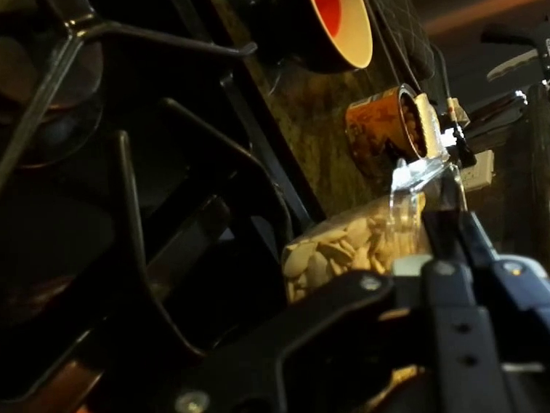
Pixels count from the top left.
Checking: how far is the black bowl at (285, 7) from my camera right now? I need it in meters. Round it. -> 0.39 m
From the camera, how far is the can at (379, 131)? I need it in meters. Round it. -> 0.50 m
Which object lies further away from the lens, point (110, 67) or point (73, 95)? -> point (110, 67)
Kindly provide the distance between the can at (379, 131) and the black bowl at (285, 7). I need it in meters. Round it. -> 0.16 m
